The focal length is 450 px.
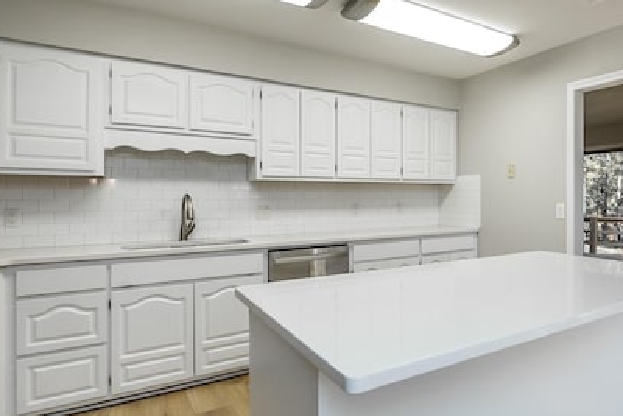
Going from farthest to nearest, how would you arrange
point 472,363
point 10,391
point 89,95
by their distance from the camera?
point 89,95, point 10,391, point 472,363

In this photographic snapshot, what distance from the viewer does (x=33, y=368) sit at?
96.9 inches

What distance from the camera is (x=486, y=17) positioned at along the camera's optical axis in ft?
9.72

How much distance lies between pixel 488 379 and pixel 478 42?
107 inches

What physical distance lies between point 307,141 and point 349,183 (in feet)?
2.14

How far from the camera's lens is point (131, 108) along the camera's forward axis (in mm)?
2997

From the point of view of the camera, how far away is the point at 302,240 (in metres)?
3.29

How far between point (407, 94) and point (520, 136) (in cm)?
108

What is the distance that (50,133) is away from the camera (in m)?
2.76

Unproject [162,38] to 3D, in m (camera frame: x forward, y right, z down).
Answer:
(3.13, -0.94, -1.07)

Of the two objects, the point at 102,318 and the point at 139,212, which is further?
the point at 139,212

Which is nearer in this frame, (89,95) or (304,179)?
(89,95)

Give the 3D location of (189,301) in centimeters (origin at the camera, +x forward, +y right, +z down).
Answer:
(285, -76, 60)

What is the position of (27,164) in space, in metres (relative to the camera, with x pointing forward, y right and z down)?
(2.70, -1.56, -0.22)

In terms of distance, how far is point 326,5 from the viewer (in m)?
2.90

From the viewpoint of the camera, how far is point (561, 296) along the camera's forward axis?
1.20m

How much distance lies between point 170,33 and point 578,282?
2854 millimetres

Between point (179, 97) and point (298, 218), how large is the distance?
1.33 meters

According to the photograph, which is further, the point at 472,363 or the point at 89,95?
the point at 89,95

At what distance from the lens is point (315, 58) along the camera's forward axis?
12.1 feet

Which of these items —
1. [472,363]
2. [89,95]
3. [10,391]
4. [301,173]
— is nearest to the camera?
[472,363]

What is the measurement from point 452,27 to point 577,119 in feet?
4.12

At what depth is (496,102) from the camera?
402 cm
